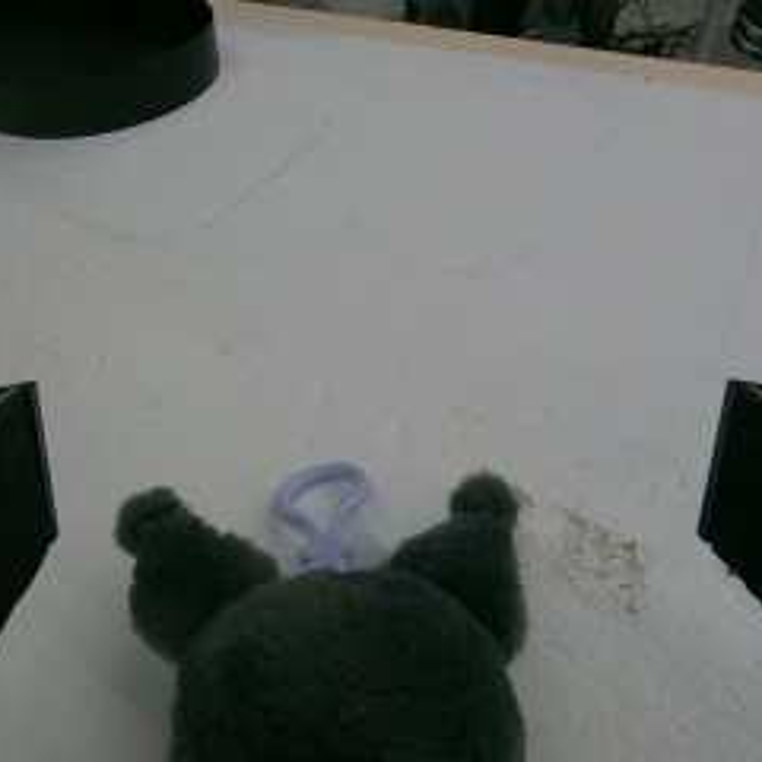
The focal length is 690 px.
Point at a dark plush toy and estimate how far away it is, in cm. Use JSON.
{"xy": [344, 665], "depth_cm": 11.5}
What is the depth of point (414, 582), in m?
0.133
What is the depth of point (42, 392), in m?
0.239
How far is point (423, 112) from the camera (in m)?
0.361
